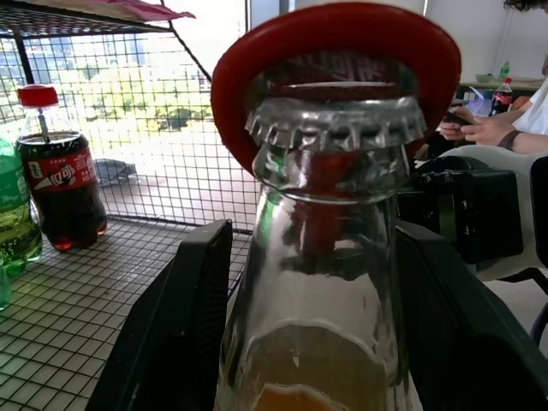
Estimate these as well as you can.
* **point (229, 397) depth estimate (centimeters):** 7.9
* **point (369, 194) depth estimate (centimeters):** 7.0
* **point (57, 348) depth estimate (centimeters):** 23.5
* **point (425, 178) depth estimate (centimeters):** 15.7
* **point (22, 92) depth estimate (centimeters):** 29.2
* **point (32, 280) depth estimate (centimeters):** 30.3
